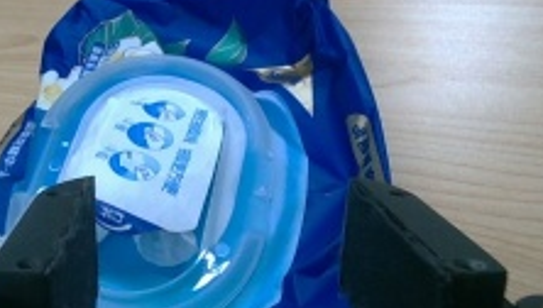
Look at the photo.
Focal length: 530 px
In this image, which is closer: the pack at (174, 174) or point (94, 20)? The pack at (174, 174).
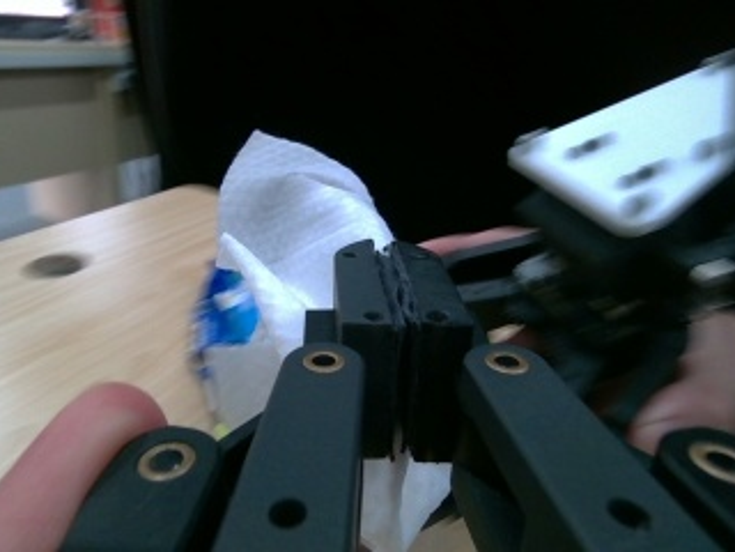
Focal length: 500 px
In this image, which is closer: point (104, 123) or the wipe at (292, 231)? The wipe at (292, 231).
